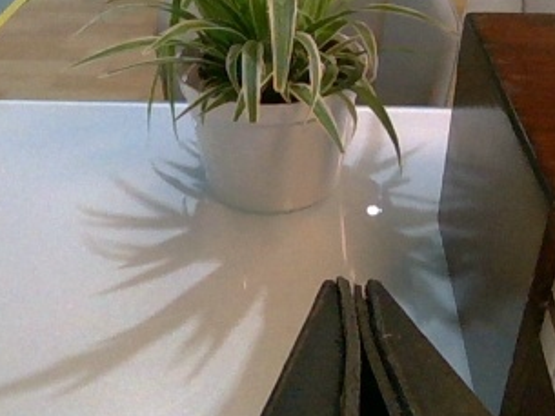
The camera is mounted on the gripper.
What's the distance to the surface at column 517, row 57 from the camera position? Tell me briefly. Answer: The camera is 19.6in from the surface at column 517, row 57.
What's the camera's distance to the surface at column 519, row 59? Tell me briefly. Answer: Its depth is about 19.5in.
Which of the surface at column 541, row 380 or the surface at column 108, row 258 is the shorter distance from the camera? Tell me briefly. Answer: The surface at column 541, row 380, by the look of it.
How far is the surface at column 202, row 140 from me, looking through this camera? Tell me briefly. Answer: The camera is 26.7in from the surface at column 202, row 140.
how far away is the surface at column 355, row 235 from the camera in this shot
Tell me briefly. Answer: The depth is 26.6in.
How far back from the lens is the surface at column 312, row 19? Tell me briefly. Answer: Roughly 23.8in.
